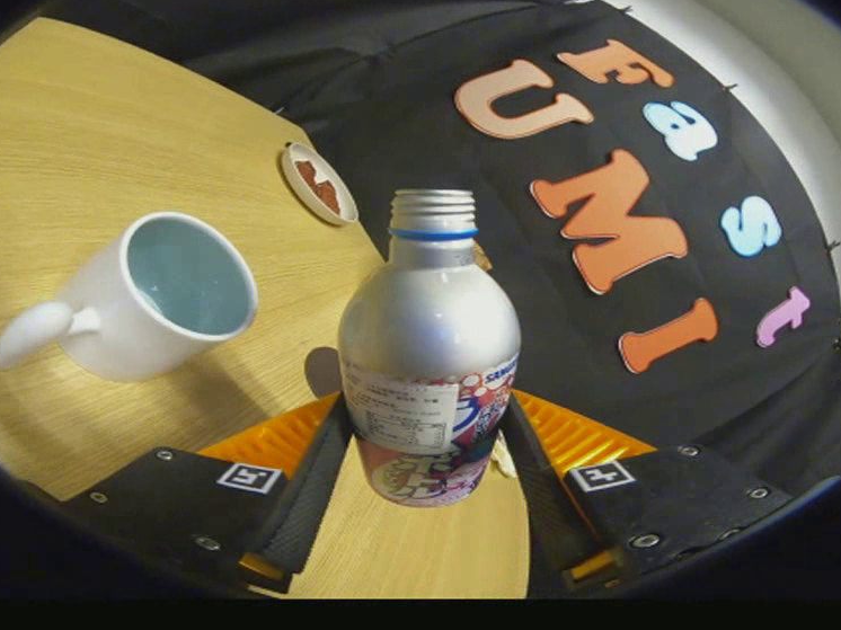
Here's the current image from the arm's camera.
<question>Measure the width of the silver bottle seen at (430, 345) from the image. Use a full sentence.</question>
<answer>The silver bottle seen at (430, 345) is approximately 6.2 cm in width.</answer>
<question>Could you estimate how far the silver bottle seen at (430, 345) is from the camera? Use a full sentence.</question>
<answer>The silver bottle seen at (430, 345) has a depth from the camera of 10.6 cm.</answer>
